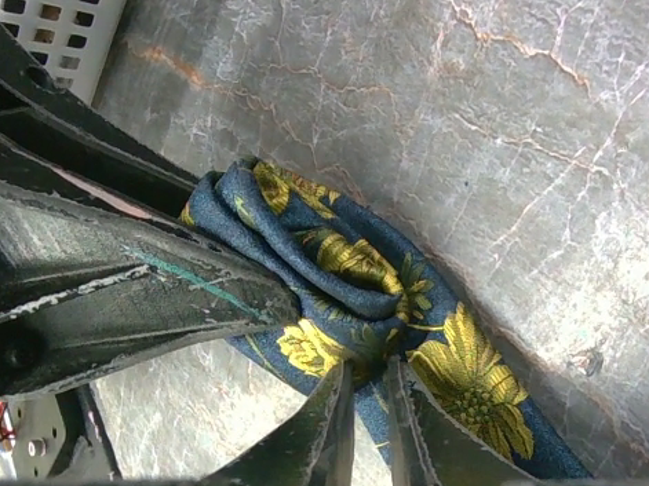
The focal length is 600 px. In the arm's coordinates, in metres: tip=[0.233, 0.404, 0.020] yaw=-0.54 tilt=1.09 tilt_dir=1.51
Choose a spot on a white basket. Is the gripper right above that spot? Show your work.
White basket: at (57, 10)
Going straight down, the gripper lands at: (371, 374)
Error right in the picture: about -0.148 m
Error up in the picture: about 0.135 m
Picture right, in the arm's axes = (cos(yaw), sin(yaw)) = (cos(-0.54), sin(-0.54)) = (0.858, -0.514)
Picture up, in the arm's axes = (-sin(yaw), cos(yaw)) = (0.514, 0.858)
Move = error right * picture right + error up * picture up = -0.148 * (0.858, -0.514) + 0.135 * (0.514, 0.858) = (-0.058, 0.192) m
Target = tip + move = (0.233, 0.404) + (-0.058, 0.192) = (0.175, 0.596) m
Distance to move = sqrt((-0.058)^2 + 0.192^2) = 0.201 m
Lined up (within 0.02 m)? 0.201 >= 0.02, so no
